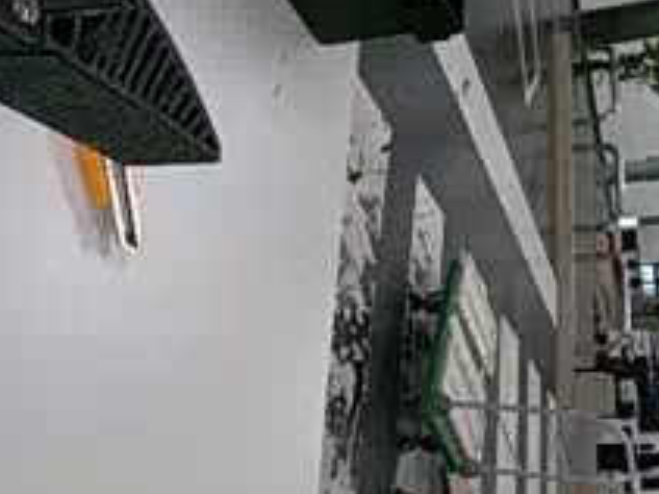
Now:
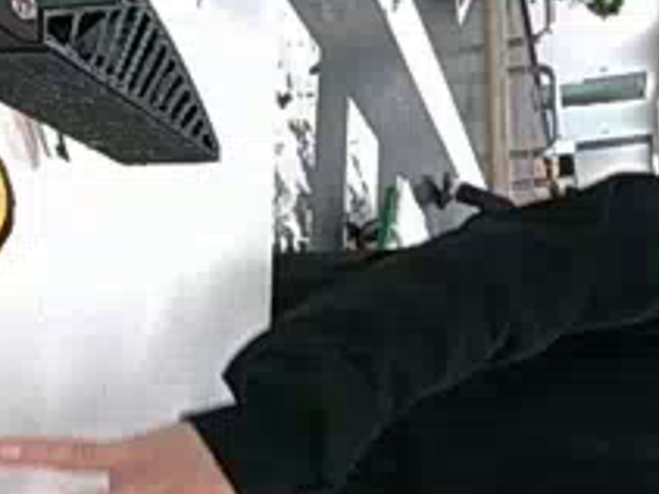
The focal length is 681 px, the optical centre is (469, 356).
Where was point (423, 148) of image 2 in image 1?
[487, 221]
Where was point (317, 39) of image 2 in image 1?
[389, 119]
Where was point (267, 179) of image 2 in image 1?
[332, 249]
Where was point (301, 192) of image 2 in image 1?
[367, 264]
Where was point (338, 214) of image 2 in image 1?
[402, 286]
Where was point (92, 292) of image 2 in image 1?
[148, 373]
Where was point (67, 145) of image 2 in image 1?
[136, 229]
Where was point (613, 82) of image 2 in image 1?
out of view
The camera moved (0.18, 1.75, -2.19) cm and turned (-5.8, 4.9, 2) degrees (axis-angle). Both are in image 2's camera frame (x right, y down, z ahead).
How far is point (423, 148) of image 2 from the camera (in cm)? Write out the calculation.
Match in image 1: (487, 221)
Lens distortion: small
Corrected for the turn = (487, 221) rotated by (5.8, -4.9, -2) degrees = (422, 148)
Shift in x = 422 - 423 = -1 px, too small to triangulate
Estimated depth: about 427.3 cm
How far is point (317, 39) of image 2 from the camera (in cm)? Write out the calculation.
Match in image 1: (389, 119)
Lens distortion: small
Corrected for the turn = (389, 119) rotated by (5.8, -4.9, -2) degrees = (314, 39)
Shift in x = 314 - 317 = -3 px, too small to triangulate
Estimated depth: about 276.6 cm
